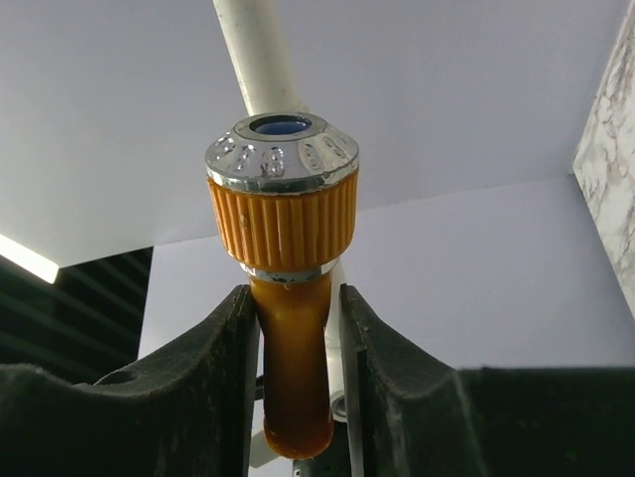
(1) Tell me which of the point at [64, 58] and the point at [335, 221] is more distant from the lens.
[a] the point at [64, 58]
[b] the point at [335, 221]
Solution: a
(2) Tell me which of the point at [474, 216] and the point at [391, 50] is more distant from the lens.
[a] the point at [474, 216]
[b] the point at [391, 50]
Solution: a
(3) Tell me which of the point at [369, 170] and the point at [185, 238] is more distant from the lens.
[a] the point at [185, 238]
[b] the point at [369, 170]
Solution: a
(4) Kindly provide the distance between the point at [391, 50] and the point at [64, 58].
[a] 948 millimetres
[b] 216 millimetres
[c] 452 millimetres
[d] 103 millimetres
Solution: c
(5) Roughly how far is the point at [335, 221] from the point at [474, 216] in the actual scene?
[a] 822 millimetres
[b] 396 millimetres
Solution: a
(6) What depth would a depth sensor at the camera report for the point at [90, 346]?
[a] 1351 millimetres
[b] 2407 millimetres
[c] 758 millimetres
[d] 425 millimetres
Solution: b
